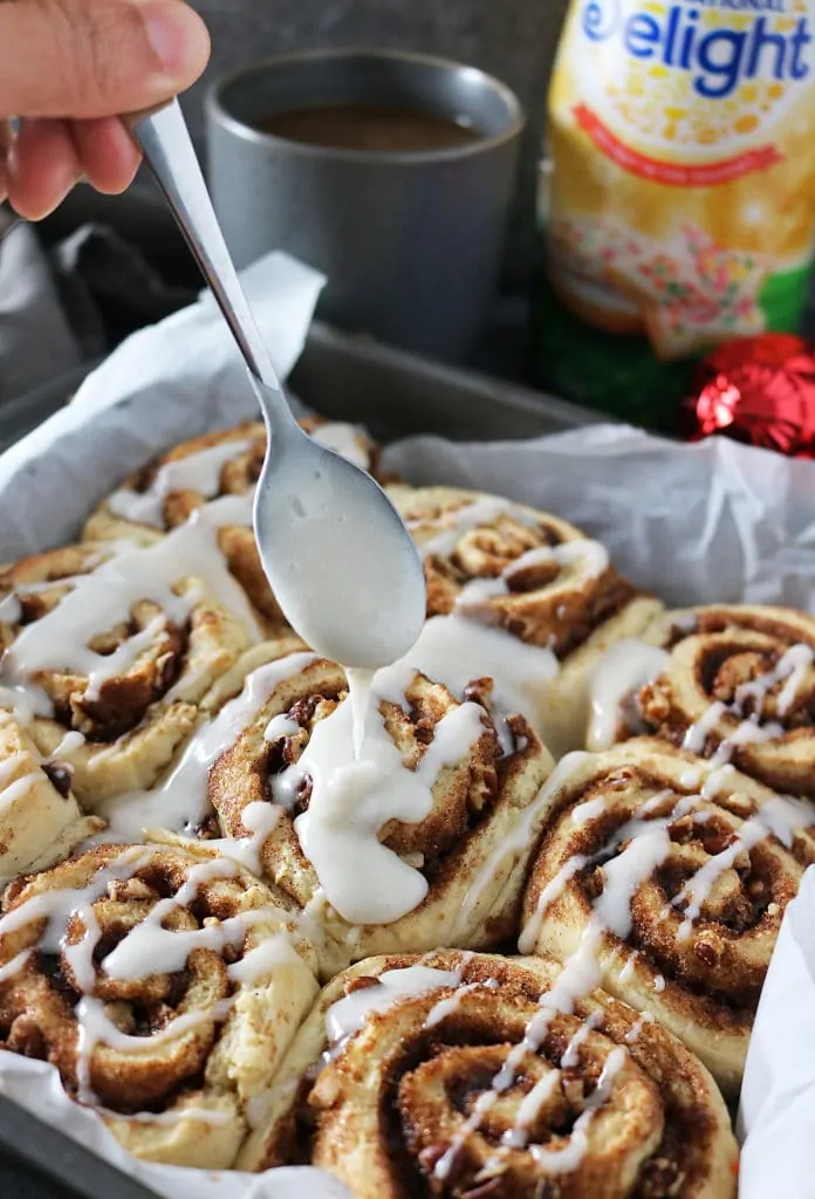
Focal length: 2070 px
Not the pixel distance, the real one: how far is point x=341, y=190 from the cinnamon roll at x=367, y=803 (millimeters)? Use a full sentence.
From point x=341, y=190 to the cinnamon roll at x=367, y=803 it is 186 millimeters.
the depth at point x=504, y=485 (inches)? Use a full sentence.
In camera coordinates, point x=504, y=485 has a depth of 20.1 inches.
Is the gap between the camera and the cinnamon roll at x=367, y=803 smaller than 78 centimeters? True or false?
True.
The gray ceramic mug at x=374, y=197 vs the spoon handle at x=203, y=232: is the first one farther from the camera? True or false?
True.
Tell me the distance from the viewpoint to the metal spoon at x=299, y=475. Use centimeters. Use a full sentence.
Along the camera's viewing axis, the metal spoon at x=299, y=475 is 42.7 centimeters out.
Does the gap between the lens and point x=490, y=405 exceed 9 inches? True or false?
True.
